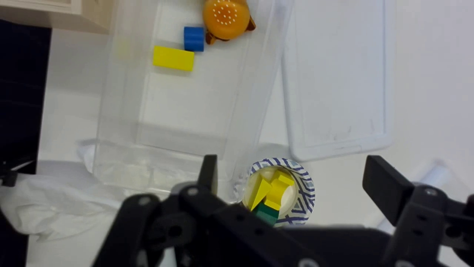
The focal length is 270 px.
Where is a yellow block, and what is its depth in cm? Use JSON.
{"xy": [170, 58], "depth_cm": 40.2}
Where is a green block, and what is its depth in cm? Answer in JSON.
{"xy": [264, 211], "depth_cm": 45.3}
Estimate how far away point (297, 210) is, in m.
0.508
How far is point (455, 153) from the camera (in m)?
0.561
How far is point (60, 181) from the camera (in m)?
0.418
